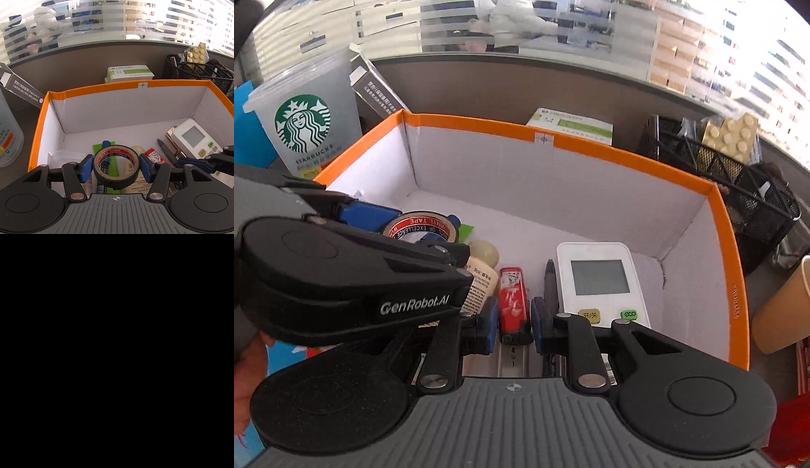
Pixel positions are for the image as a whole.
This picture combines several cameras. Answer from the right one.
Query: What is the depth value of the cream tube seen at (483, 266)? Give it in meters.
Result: I'd say 0.192 m.
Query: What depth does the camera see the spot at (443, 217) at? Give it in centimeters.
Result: About 18.9 cm from the camera.
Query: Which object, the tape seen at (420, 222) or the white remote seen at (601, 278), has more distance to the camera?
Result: It would be the tape.
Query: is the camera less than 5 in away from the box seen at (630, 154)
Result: No
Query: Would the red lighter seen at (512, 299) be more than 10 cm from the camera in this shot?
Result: Yes
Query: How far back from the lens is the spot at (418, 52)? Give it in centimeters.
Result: Close to 28.8 cm.
